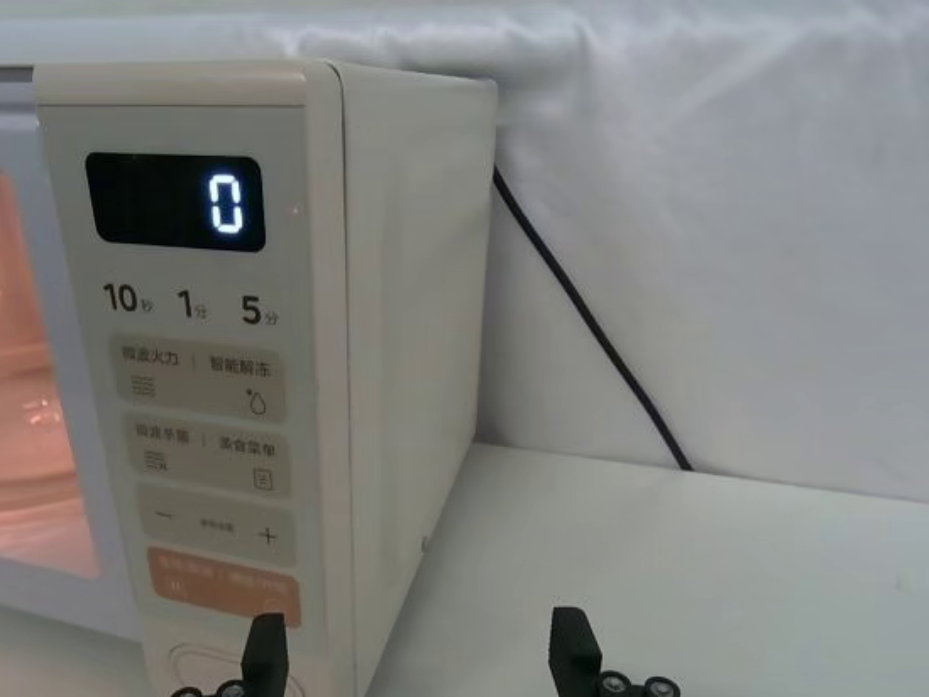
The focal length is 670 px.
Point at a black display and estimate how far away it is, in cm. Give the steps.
Position in the image: (175, 203)
Edges: (173, 246), (176, 154)
Apparent size = √((176 - 173)² + (246 - 154)²) = 92 px
Real size ≈ 2.4 cm
Distance from the camera = focal length × real size / apparent size = 670 × 2.4 / 92 = 17.5 cm
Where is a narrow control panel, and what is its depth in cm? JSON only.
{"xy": [193, 389], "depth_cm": 20.1}
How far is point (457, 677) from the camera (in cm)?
31.4
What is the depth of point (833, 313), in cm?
40.9
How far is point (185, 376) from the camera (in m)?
0.200
